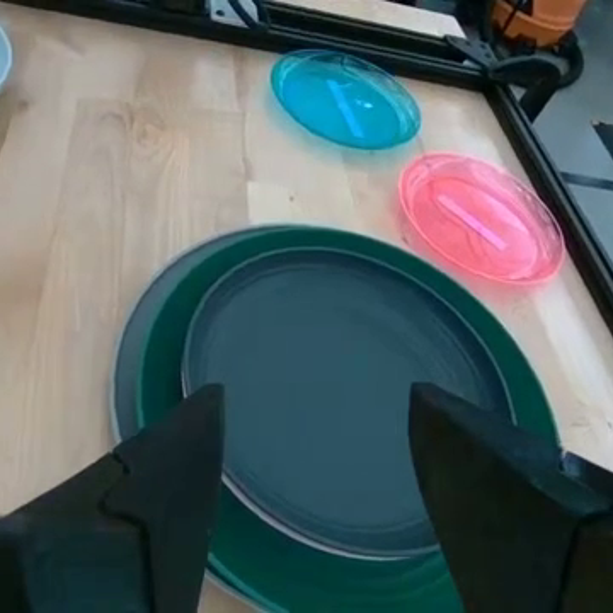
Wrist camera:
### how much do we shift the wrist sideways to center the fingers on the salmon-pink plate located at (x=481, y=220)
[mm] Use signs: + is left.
-187

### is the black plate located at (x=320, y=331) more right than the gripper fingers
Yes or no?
Yes

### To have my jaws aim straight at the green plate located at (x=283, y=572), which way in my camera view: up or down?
down

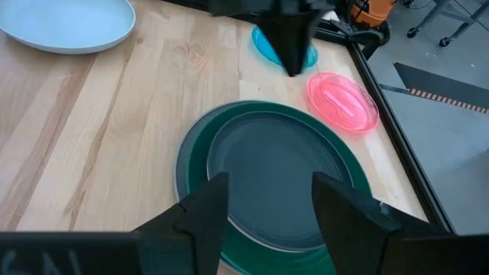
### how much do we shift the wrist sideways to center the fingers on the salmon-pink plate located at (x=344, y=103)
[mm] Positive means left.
-188

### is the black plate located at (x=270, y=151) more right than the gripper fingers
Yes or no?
Yes

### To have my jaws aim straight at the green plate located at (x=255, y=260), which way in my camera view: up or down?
down

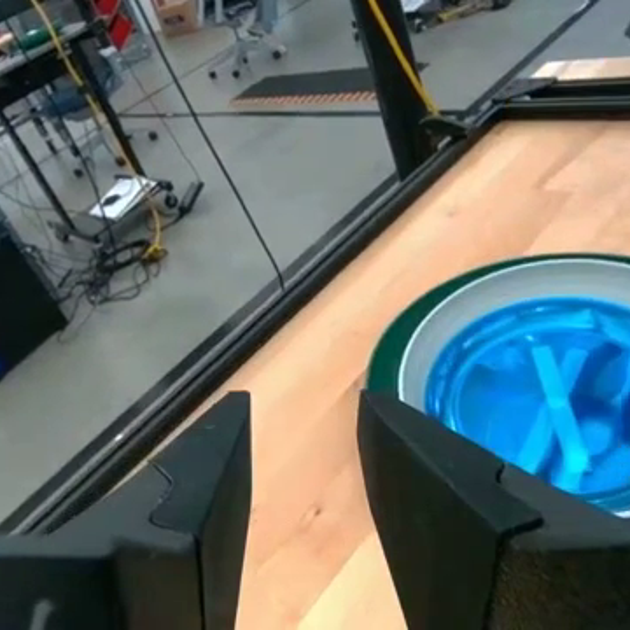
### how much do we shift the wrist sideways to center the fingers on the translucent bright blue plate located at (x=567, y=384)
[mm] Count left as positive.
-195

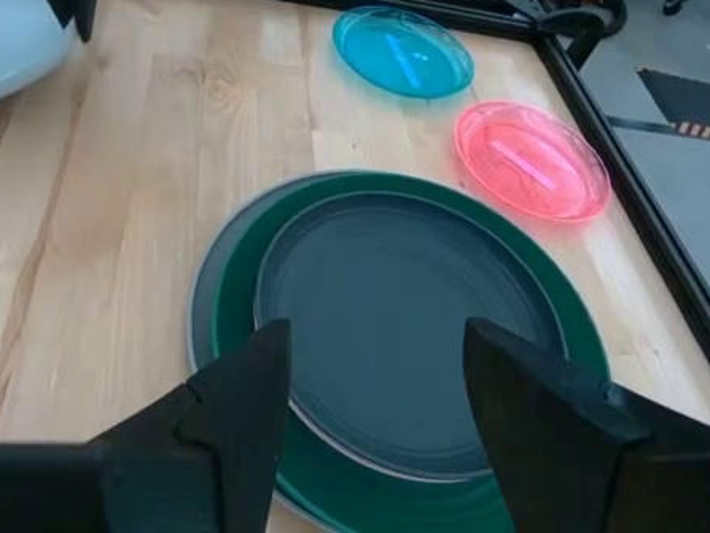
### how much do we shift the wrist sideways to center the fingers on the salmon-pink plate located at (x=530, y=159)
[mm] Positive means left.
-187

